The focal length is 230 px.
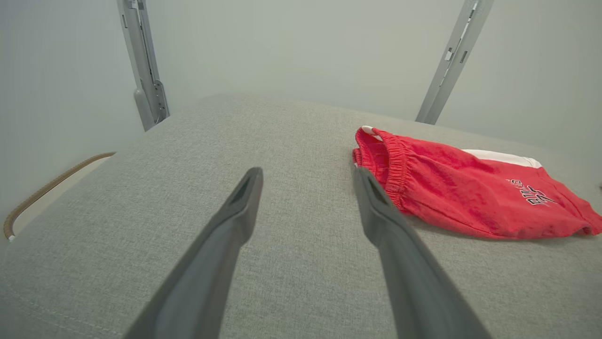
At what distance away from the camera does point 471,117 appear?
774mm

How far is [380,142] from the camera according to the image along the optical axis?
11.32 inches

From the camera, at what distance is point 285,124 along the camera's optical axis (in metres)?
0.403

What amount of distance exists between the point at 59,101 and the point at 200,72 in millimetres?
429

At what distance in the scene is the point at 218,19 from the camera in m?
0.725

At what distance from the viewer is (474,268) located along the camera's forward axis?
8.64 inches

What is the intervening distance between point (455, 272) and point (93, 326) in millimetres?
314

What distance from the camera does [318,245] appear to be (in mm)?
224

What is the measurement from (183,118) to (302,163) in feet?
0.811

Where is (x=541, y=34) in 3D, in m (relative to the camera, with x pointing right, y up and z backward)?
(0.689, 0.366, -0.610)

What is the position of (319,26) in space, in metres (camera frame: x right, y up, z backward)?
(0.058, 0.415, -0.697)

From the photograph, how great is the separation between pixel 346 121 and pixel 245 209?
0.392m

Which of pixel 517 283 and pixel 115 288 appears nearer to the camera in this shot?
pixel 115 288

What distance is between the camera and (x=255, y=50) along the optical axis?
76.3cm

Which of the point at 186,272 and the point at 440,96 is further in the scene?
the point at 440,96

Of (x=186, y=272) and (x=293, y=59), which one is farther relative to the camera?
(x=293, y=59)

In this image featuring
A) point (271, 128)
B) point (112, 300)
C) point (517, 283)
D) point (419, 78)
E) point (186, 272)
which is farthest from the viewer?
point (419, 78)

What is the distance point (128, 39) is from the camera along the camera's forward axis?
672 mm

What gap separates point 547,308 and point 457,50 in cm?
71.5

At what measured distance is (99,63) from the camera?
581 millimetres

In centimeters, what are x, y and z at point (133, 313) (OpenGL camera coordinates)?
(-13.1, -11.9, -17.2)

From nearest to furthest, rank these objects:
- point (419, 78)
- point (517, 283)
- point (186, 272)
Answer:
point (186, 272)
point (517, 283)
point (419, 78)

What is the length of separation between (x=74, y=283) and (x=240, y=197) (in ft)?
0.700
